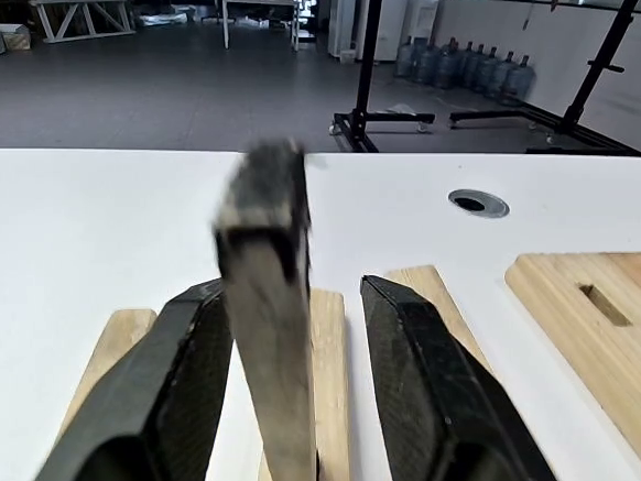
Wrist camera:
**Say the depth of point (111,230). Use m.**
That's 0.275 metres.

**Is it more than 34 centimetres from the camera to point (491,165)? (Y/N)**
Y.

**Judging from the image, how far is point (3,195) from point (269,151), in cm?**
Around 37.8 centimetres, point to point.

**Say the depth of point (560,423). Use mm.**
About 174 millimetres from the camera.

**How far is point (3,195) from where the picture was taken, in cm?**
30.6 centimetres.

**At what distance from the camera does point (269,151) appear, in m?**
The depth is 0.063 metres.

